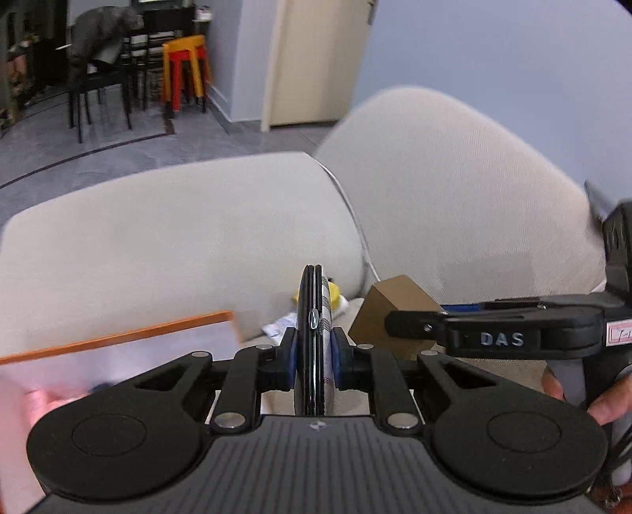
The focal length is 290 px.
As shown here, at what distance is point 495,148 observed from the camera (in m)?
0.29

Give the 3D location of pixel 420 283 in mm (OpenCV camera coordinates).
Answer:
(137, 25, 371)

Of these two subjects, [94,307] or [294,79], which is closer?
[94,307]

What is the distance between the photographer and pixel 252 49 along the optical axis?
1.28m

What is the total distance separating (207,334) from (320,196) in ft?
0.96

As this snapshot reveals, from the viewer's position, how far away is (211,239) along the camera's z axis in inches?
14.11

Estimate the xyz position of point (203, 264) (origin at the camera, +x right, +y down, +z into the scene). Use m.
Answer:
(-0.140, 0.000, 0.343)

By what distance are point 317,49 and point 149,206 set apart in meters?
1.70

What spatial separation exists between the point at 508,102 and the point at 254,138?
1524 millimetres

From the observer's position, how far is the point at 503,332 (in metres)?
0.12

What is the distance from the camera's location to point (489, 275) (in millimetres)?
296

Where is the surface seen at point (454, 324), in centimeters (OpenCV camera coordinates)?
(7.3, 3.2, 14.1)

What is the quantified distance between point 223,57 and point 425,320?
195.5 cm

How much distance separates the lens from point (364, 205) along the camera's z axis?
0.45 metres

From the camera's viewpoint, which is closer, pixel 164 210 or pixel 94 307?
pixel 94 307

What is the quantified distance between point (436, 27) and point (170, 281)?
714 millimetres

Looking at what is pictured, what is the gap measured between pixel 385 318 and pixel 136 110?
100.07 inches

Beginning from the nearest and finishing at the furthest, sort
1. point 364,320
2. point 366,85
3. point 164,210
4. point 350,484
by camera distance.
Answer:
point 350,484 < point 364,320 < point 164,210 < point 366,85

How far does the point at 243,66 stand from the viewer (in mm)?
1341

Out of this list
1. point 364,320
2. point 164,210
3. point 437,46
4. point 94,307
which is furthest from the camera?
point 437,46

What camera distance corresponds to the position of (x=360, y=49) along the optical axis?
1.59 meters

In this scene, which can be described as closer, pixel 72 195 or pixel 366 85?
pixel 72 195

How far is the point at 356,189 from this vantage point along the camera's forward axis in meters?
0.46
